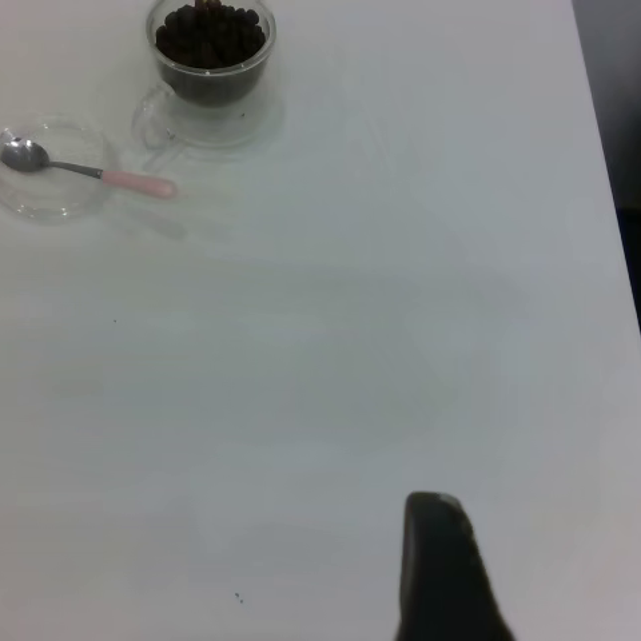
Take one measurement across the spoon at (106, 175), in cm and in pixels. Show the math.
Physical span ~ 12.6 cm
Endpoints: (3, 150), (175, 193)
Span in the image = sqrt((175 - 3)**2 + (193 - 150)**2) = 177 px
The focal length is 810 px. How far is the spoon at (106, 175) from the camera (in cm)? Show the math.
Depth = focal length * physical span / span in the image = 810 * 12.6 / 177 = 57.7 cm
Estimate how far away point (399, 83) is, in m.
0.626
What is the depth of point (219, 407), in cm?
49.2
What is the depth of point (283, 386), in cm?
50.1
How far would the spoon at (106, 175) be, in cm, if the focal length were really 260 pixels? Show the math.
Depth = focal length * physical span / span in the image = 260 * 12.6 / 177 = 18.5 cm
